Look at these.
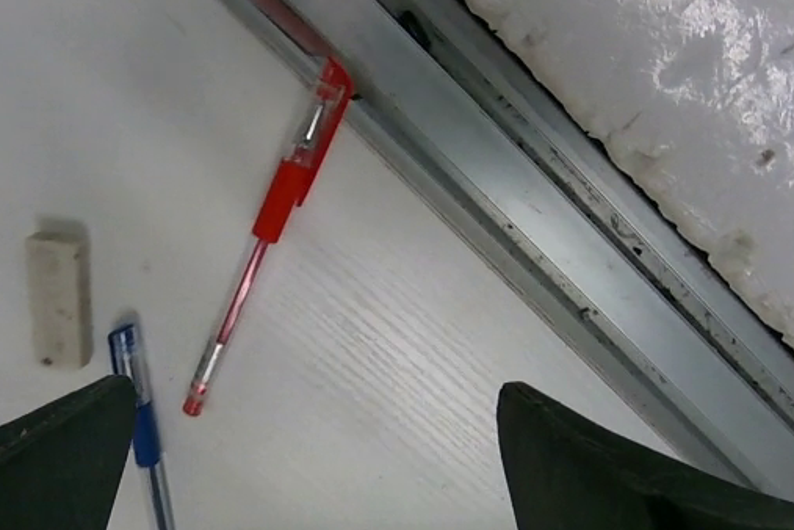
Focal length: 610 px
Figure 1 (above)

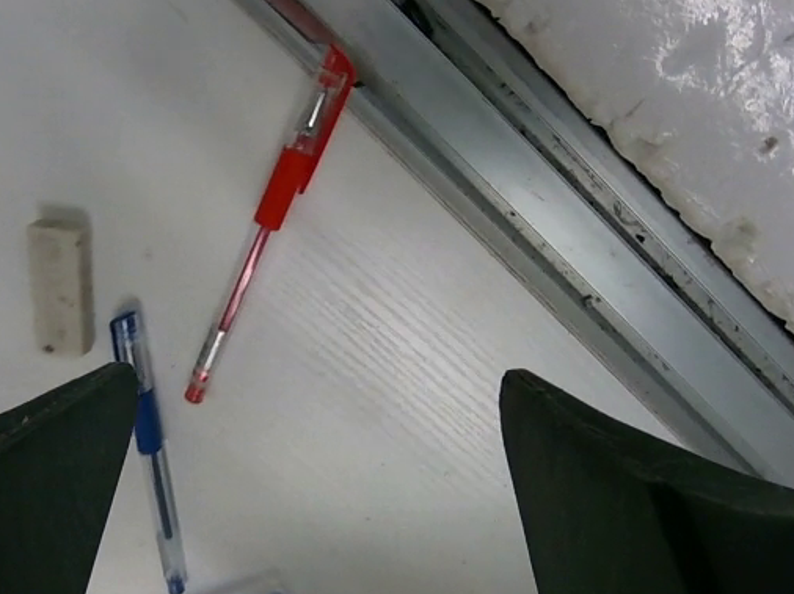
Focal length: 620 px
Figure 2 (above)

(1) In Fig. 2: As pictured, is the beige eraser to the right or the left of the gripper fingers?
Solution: Left.
